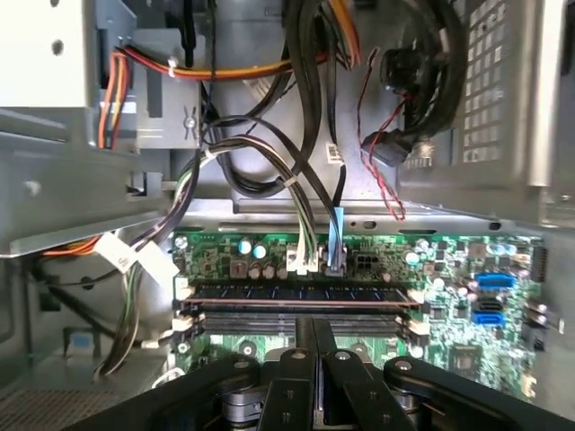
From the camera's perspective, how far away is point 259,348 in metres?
0.242

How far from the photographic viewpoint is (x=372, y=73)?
0.227m

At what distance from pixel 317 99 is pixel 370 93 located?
65 mm

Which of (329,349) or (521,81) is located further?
(329,349)

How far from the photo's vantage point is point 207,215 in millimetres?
238

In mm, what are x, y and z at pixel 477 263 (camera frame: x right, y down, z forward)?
(125, 29, 232)

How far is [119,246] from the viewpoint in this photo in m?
0.204

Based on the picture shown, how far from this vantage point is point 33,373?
9.34 inches

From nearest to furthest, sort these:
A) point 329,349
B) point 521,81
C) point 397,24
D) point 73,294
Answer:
1. point 521,81
2. point 329,349
3. point 397,24
4. point 73,294

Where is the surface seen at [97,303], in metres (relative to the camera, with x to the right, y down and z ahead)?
(-0.136, 0.060, 0.251)

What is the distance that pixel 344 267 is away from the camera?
22.5cm

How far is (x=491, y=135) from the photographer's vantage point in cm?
12.1

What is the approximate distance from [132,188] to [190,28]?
107 millimetres

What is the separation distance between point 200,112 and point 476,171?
129 millimetres

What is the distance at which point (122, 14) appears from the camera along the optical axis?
179 millimetres

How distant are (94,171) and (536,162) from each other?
0.513 ft

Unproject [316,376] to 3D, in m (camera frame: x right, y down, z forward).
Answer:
(0.009, 0.049, 0.109)

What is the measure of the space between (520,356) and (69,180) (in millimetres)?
282

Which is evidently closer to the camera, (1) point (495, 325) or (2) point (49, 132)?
(2) point (49, 132)

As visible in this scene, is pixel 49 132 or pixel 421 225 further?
pixel 421 225

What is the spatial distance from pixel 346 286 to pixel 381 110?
4.58 inches

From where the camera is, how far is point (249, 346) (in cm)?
24.1

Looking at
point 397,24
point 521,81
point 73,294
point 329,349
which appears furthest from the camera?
point 73,294
